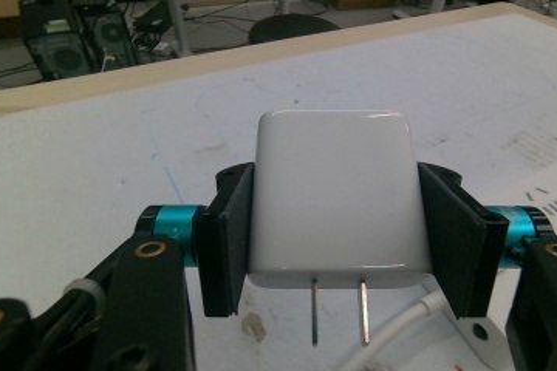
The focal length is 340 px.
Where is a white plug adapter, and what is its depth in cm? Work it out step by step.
Position in the image: (339, 235)
Endpoints: (254, 200), (421, 200)
Span in the image = 421 - 254 = 167 px
Real span ≈ 4.9 cm
Distance = focal length · real span / span in the image = 340 · 4.9 / 167 = 10.0 cm
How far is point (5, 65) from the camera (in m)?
1.688
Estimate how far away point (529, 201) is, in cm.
23.0
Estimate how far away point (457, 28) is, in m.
0.535
